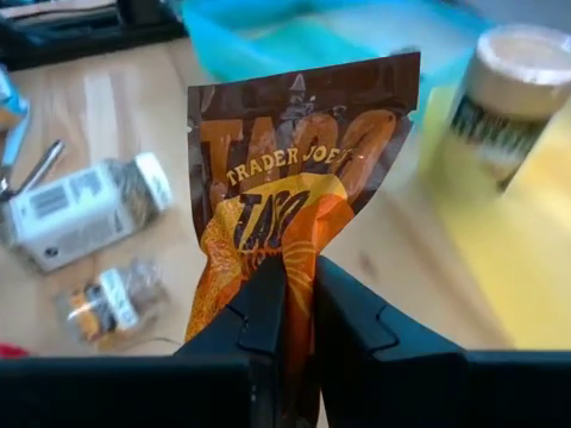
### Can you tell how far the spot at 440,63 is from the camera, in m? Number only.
0.427

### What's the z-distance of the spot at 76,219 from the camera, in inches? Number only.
9.5

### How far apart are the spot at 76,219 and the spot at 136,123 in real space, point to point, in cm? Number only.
15.4

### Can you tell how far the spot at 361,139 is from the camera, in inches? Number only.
4.1

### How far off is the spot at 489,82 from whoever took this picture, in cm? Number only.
22.4

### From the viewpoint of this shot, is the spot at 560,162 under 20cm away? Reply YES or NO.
NO

